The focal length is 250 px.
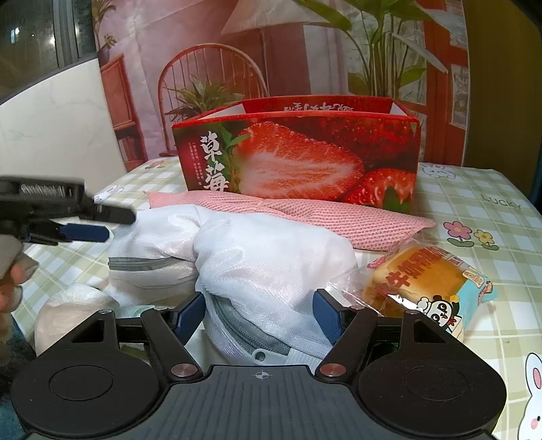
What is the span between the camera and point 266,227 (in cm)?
17.6

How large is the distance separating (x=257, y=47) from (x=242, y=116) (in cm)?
44.9

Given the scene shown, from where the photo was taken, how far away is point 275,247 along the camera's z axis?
0.522ft

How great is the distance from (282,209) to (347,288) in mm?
148

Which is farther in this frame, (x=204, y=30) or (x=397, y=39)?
(x=204, y=30)

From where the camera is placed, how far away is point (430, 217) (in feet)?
0.947

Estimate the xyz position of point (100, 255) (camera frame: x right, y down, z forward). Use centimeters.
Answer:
(-22.5, 2.5, 30.4)

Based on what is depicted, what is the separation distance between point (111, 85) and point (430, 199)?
3.767ft

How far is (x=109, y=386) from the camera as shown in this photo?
0.044m

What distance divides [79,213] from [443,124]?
0.687m

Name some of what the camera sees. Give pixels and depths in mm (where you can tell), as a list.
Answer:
- pink knitted cloth [305,217]
- wrapped bun [417,281]: 161 mm
- red strawberry box [298,159]: 279 mm
- white mesh zip bag [257,257]

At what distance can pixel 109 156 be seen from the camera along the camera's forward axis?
3.514 ft

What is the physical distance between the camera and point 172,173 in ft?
1.723

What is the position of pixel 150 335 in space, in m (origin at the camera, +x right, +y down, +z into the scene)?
(-0.035, 0.031, 0.072)

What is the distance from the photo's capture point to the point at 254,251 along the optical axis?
15.6 cm

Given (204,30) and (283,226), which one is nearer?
(283,226)

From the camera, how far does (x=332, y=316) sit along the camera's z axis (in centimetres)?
10.6

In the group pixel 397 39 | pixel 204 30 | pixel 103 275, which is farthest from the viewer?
pixel 204 30
